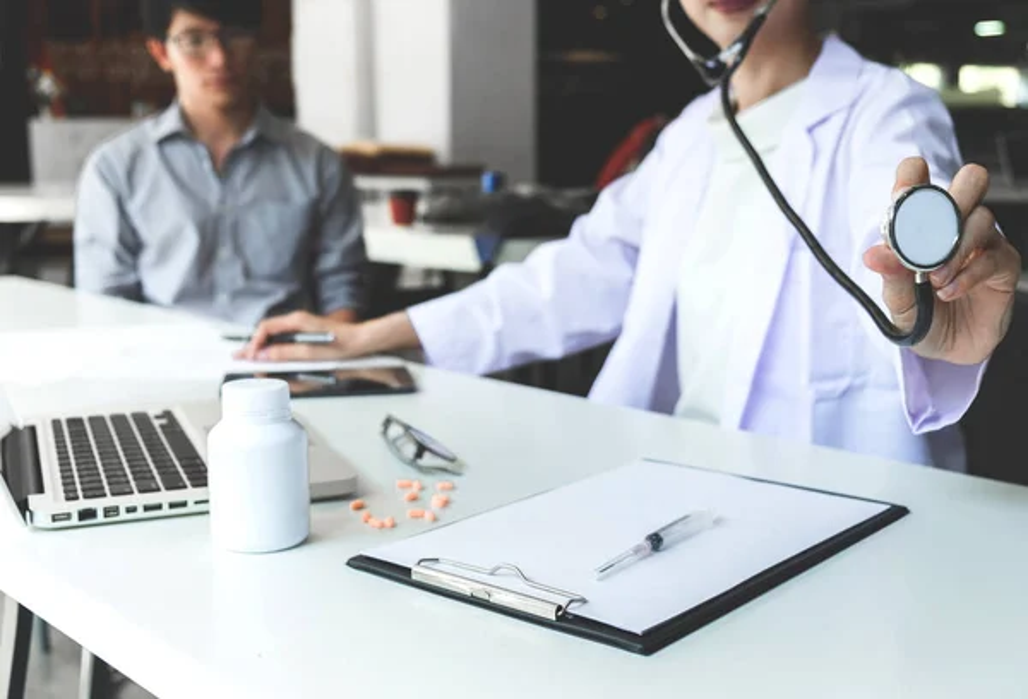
(1) What's the camera's distance to the laptop keyboard at [125, 456]? Reply in plain English.
Solution: Approximately 1.37 meters.
(2) What is the distance between the camera and the clipboard at [574, 602]? Reply in plain English.
Solution: Its depth is about 1.08 meters.
(3) The tablet device at [341, 381]: how much farther than the clipboard clip at [494, 591]? Reply in plain English.
Solution: About 0.62 meters further away.
(4) What's the camera depth reading for the white pill bottle at [257, 470]? Reply in plain English.
Solution: Estimated at 1.15 meters.
(5) Pick the farther one: pixel [967, 569] or pixel [352, 341]. Reply in plain English.
Solution: Pixel [352, 341] is deeper.
(6) Between the tablet device at [341, 381] and the white pill bottle at [257, 470], how far is it? Reply in plain English.
Solution: I get 0.56 meters.
(7) quick q: pixel [615, 302] under 1.1 meters from the cam?
Solution: no
(8) I want to know how far pixel [660, 353] is from the camera. Reply in plain English.
Solution: The depth is 1.92 meters.
